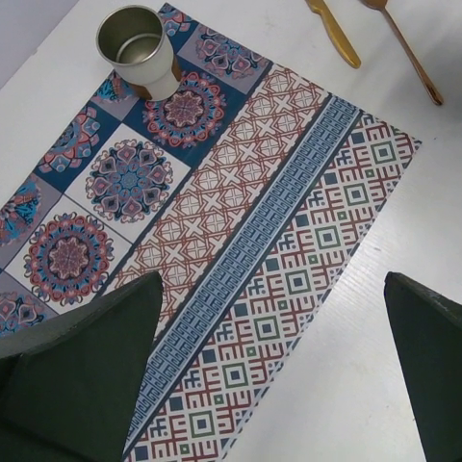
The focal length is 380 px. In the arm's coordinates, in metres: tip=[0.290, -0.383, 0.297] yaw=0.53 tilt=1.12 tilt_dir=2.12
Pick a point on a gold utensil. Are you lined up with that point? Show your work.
Gold utensil: at (440, 101)
Where the gripper would land if lowered straight down: (290, 310)
Error right in the image ≈ 0.188 m
Error up in the image ≈ 0.249 m
Image right, in the arm's axes = (cos(yaw), sin(yaw)) = (cos(0.53), sin(0.53)) = (0.863, 0.506)
Image up, in the arm's axes = (-sin(yaw), cos(yaw)) = (-0.506, 0.863)
Move = error right × image right + error up × image up = 0.188 × (0.863, 0.506) + 0.249 × (-0.506, 0.863) = (0.036, 0.310) m
Target = tip + move = (0.290, -0.383) + (0.036, 0.310) = (0.326, -0.073) m
Distance to move = √(0.036² + 0.310²) = 0.312 m
Lined up (within 0.02 m)? 0.312 ≥ 0.02, so no
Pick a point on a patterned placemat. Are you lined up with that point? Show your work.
Patterned placemat: at (241, 187)
Where the gripper would land if lowered straight down: (290, 310)
Error right in the image ≈ -0.058 m
Error up in the image ≈ 0.145 m
Image right, in the arm's axes = (cos(yaw), sin(yaw)) = (cos(0.53), sin(0.53)) = (0.863, 0.506)
Image up, in the arm's axes = (-sin(yaw), cos(yaw)) = (-0.506, 0.863)
Move = error right × image right + error up × image up = -0.058 × (0.863, 0.506) + 0.145 × (-0.506, 0.863) = (-0.123, 0.096) m
Target = tip + move = (0.290, -0.383) + (-0.123, 0.096) = (0.167, -0.287) m
Distance to move = √((-0.123)² + 0.096²) = 0.156 m
Lined up (within 0.02 m)? 0.156 ≥ 0.02, so no
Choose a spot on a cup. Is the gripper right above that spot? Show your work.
Cup: at (134, 43)
Where the gripper would land if lowered straight down: (290, 310)
Error right in the image ≈ -0.184 m
Error up in the image ≈ 0.315 m
Image right, in the arm's axes = (cos(yaw), sin(yaw)) = (cos(0.53), sin(0.53)) = (0.863, 0.506)
Image up, in the arm's axes = (-sin(yaw), cos(yaw)) = (-0.506, 0.863)
Move = error right × image right + error up × image up = -0.184 × (0.863, 0.506) + 0.315 × (-0.506, 0.863) = (-0.318, 0.179) m
Target = tip + move = (0.290, -0.383) + (-0.318, 0.179) = (-0.028, -0.204) m
Distance to move = √((-0.318)² + 0.179²) = 0.365 m
Lined up (within 0.02 m)? 0.365 ≥ 0.02, so no
